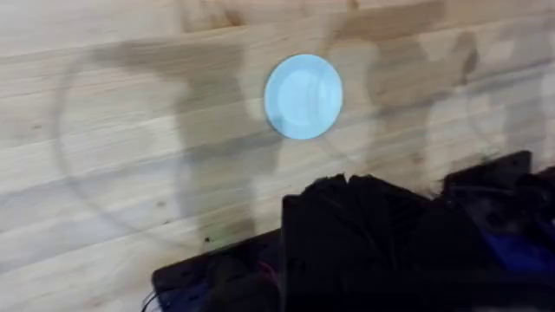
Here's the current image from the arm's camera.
Tell me the distance between the camera and the spot at pixel (111, 161). In cm, please. Roughly is fine. Leave out the unit. 38
For this image, determine the depth of the spot at pixel (79, 71). In cm, please. Roughly is fine. Leave out the unit. 35
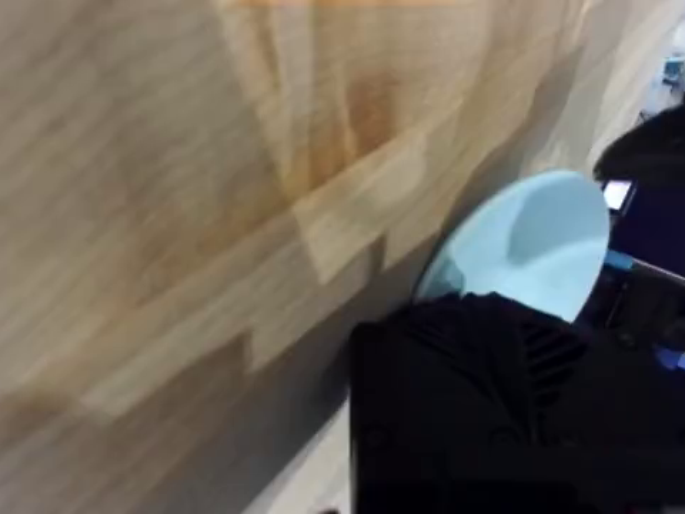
Tell me the distance between the camera and the spot at pixel (213, 72). In cm, please. Roughly is fine. Leave out the unit. 7
For this image, determine the depth of the spot at pixel (404, 109). In cm, please. Roughly is fine. Leave out the unit. 12
